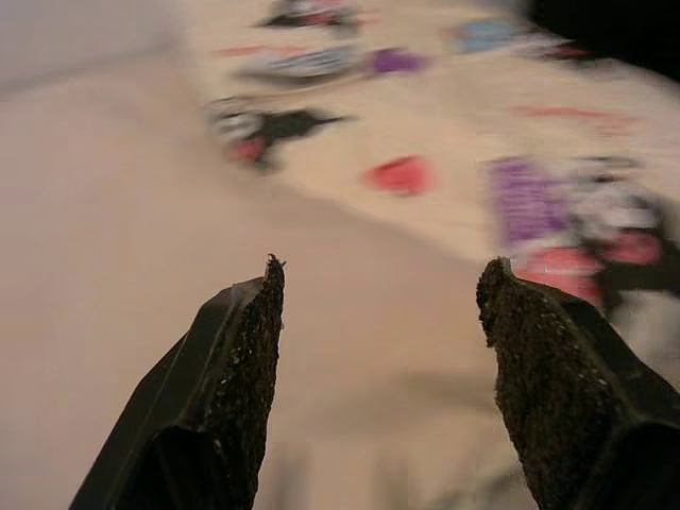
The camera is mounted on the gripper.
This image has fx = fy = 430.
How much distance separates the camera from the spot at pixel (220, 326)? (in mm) 75 millimetres
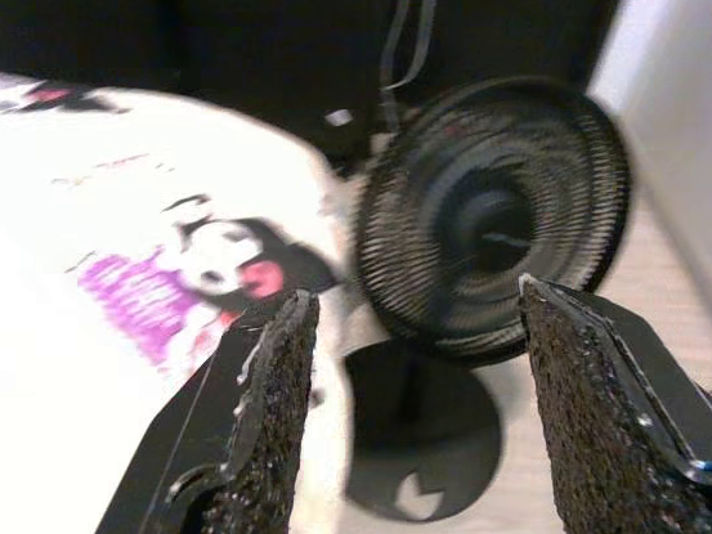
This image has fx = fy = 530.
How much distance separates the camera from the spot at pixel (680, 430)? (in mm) 62 millimetres
